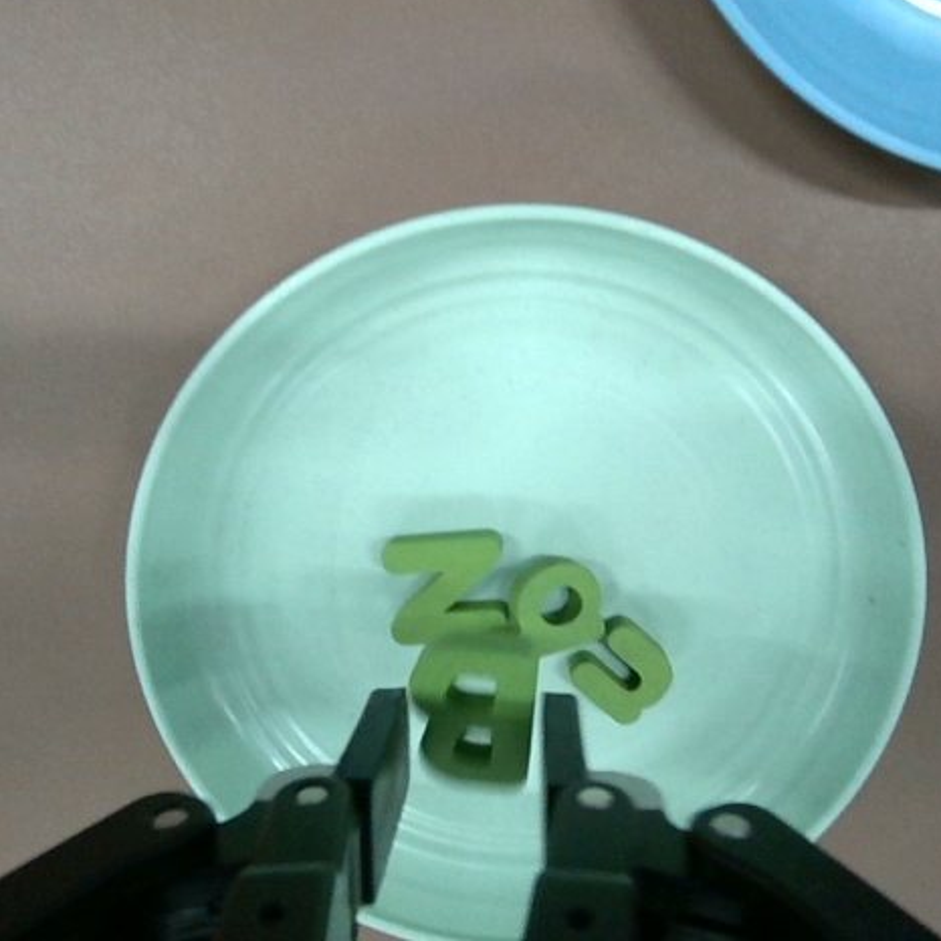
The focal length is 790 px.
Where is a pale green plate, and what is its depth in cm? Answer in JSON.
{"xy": [273, 477], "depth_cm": 20.3}
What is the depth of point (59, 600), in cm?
22.0
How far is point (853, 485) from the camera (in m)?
0.197
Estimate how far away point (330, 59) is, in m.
0.189
